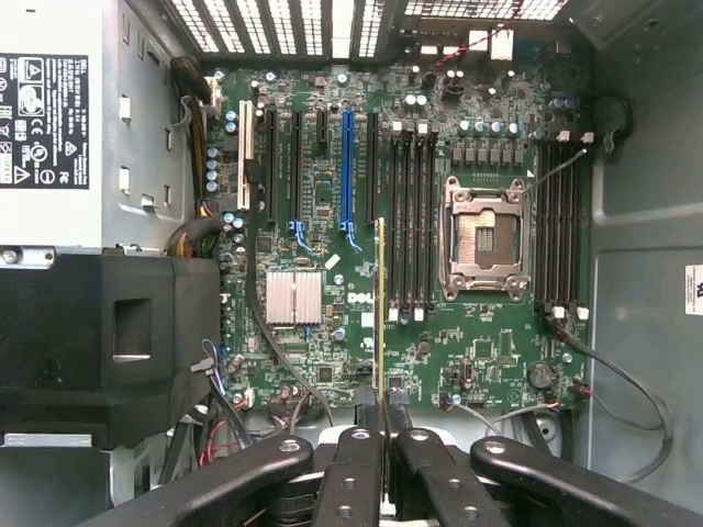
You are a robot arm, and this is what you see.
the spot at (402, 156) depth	35.6 cm
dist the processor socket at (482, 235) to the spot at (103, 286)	27.7 cm
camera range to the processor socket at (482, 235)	35.9 cm
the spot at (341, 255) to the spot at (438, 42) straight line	18.8 cm
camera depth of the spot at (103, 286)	20.7 cm
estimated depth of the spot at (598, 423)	35.6 cm
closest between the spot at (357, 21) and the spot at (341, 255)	The spot at (357, 21)
